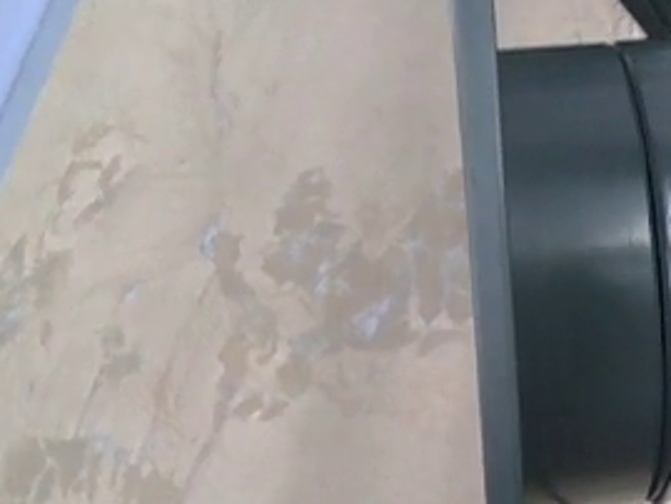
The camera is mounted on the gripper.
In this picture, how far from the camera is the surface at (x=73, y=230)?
~597 mm
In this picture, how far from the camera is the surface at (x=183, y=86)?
~606 mm
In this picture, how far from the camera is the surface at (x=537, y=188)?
~153 mm
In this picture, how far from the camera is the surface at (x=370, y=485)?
~466 mm
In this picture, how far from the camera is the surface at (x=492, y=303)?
~104 mm
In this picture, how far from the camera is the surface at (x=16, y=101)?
~664 mm
